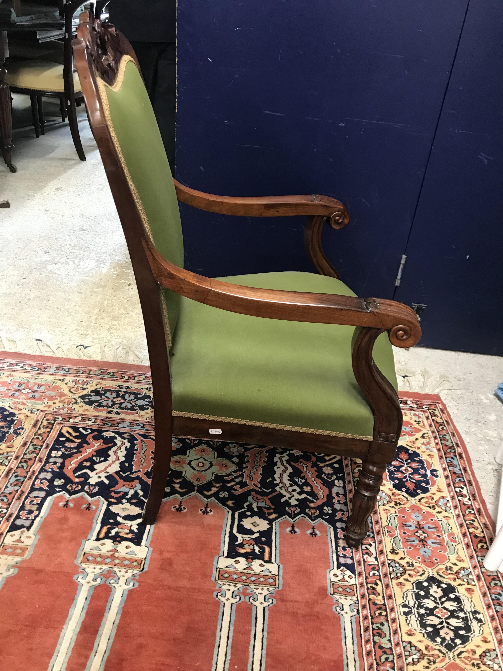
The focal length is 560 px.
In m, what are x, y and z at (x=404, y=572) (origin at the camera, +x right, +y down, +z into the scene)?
(0.38, 0.58, 1.39)

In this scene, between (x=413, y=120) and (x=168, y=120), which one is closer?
(x=413, y=120)

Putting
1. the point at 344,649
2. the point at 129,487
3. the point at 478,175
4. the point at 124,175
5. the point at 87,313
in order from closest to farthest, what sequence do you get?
1. the point at 124,175
2. the point at 344,649
3. the point at 129,487
4. the point at 478,175
5. the point at 87,313

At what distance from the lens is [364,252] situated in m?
2.04

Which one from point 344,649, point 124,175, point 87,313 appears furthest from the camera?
point 87,313

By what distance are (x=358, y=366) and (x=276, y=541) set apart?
555 millimetres

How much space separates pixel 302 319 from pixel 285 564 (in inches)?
25.2

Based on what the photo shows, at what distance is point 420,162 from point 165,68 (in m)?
1.07

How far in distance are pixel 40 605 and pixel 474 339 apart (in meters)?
1.76

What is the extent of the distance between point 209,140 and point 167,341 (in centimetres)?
90

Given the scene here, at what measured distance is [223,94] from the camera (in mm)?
1759

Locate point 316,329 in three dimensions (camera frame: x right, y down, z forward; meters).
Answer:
(0.16, -0.02, 1.39)

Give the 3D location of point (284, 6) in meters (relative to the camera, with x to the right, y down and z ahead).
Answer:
(0.10, -0.95, 1.62)

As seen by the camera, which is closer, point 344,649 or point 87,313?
point 344,649

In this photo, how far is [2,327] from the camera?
6.86ft

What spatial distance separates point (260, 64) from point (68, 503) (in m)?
1.38

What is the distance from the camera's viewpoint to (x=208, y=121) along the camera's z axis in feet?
5.93

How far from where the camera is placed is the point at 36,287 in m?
2.34

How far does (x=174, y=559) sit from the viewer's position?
1354 millimetres

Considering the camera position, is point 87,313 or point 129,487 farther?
point 87,313

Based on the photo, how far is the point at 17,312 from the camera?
218 cm

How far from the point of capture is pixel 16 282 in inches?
92.8

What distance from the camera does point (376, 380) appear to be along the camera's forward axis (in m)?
1.18
